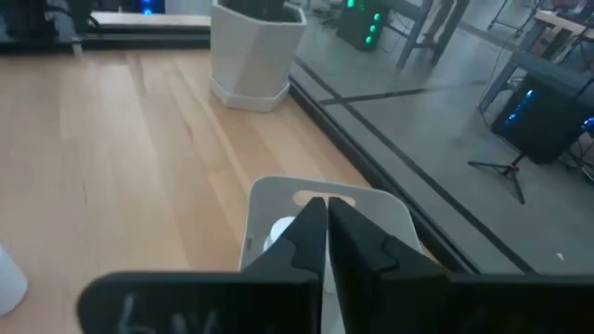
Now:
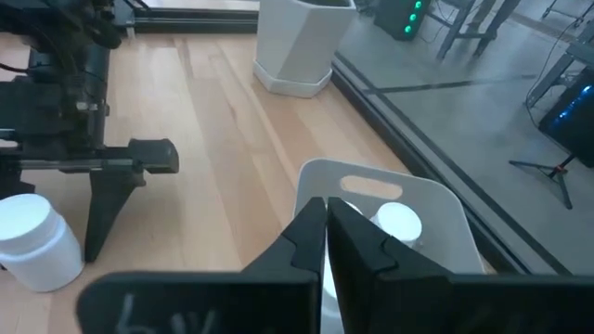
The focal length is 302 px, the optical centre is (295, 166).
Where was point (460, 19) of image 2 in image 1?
[416, 29]
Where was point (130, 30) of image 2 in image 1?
[76, 46]
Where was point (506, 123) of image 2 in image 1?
[463, 127]
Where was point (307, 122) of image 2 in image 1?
[265, 136]
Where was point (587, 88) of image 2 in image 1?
[530, 92]
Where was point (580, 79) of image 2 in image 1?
[524, 84]
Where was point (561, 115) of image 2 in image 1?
[511, 117]
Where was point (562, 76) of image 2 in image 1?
[508, 82]
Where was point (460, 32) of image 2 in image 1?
[417, 42]
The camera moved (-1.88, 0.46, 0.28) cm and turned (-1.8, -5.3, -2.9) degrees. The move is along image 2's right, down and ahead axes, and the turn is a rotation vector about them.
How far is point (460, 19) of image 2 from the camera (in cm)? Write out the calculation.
Same point in image 1: (416, 29)
Lens distortion: small
Corrected for the turn = (416, 29) rotated by (1.8, 5.3, 2.9) degrees = (459, 18)
Disparity in x = 459 − 460 = -1 px, too small to triangulate
Depth by eye ≈ 299.3 cm
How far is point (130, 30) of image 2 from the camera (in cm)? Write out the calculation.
Same point in image 1: (76, 46)
Lens distortion: small
Corrected for the turn = (76, 46) rotated by (1.8, 5.3, 2.9) degrees = (120, 33)
Disparity in x = 120 − 130 = -10 px
Pixels from centre = 120 − 295 = -175 px
Depth = (focal length × move right − pixels from centre × move ahead) / disparity = (302 × (-1.88) − (-175) × 0.28) / (-10) = (-567.76 − (-49)) / (-10) = -518.76 / (-10) = 51.9 cm
